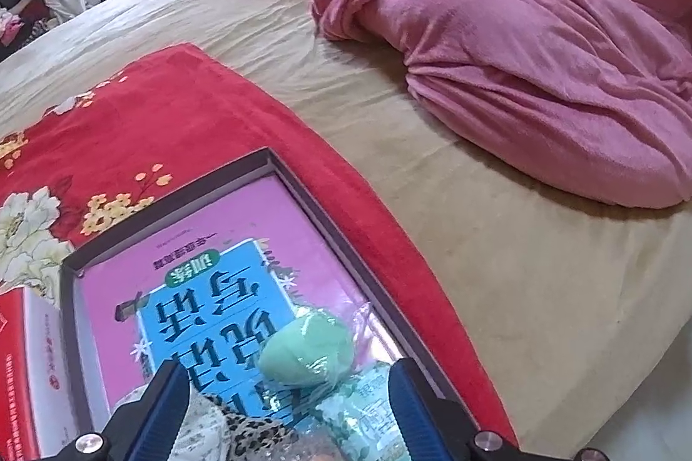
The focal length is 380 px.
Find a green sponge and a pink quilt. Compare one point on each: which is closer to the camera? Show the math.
Green sponge: at (311, 351), depth ≈ 20.5 cm
Pink quilt: at (530, 18), depth ≈ 24.5 cm
Compare the depths: 20.5 < 24.5
Closer to the camera: green sponge
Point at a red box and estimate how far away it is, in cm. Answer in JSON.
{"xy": [19, 408], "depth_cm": 18.1}
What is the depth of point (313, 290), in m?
0.275
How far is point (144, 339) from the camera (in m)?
0.281
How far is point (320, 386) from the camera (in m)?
0.202
